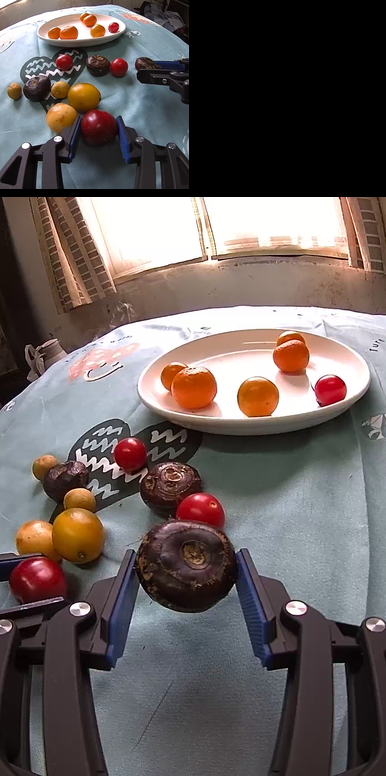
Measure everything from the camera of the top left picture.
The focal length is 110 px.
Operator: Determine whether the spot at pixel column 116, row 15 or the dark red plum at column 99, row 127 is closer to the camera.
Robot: the dark red plum at column 99, row 127
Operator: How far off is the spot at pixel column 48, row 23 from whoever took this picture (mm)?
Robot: approximately 286 millimeters
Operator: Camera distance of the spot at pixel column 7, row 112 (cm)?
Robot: approximately 13.9 centimeters
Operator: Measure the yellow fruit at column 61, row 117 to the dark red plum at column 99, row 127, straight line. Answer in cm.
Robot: approximately 4.3 centimeters
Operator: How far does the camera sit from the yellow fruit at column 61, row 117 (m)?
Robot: approximately 0.111 meters
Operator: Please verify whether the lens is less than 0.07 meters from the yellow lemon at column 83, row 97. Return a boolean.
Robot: false
